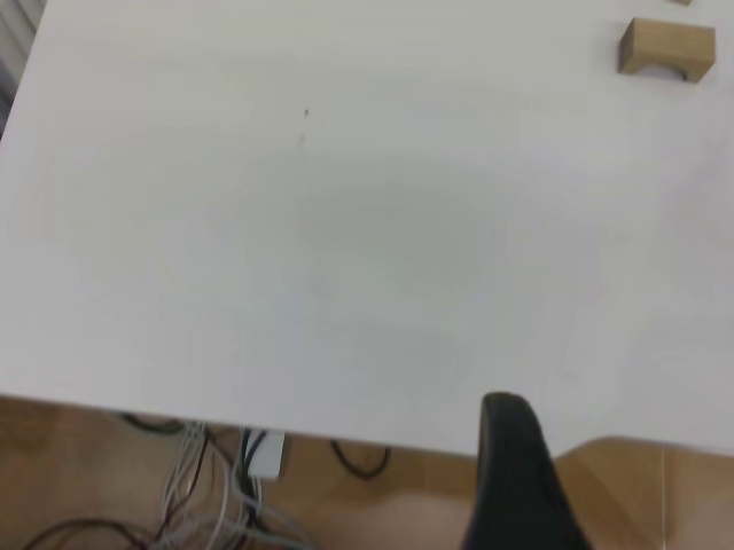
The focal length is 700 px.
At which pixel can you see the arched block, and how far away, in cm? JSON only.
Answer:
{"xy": [668, 47], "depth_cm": 51.8}

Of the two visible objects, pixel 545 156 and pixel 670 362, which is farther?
pixel 545 156

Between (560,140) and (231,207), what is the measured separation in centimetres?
24.8

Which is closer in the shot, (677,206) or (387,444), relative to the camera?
(387,444)

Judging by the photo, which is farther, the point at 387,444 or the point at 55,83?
the point at 55,83

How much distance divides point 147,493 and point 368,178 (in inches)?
37.35

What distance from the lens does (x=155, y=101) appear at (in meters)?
0.535

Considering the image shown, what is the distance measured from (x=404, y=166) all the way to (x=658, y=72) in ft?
0.693

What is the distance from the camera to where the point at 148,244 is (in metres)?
0.500

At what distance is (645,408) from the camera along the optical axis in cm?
46.5

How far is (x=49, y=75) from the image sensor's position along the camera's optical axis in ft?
1.779

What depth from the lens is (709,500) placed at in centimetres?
125.6

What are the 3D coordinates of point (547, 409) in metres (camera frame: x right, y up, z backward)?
(0.114, -0.083, -0.464)

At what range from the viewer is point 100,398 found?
0.465 m

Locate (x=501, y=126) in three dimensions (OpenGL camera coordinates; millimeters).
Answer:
(96, 118, -530)

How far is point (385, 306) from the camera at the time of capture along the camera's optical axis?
486 millimetres

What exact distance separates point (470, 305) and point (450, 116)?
15.0 cm

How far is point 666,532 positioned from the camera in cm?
123.9
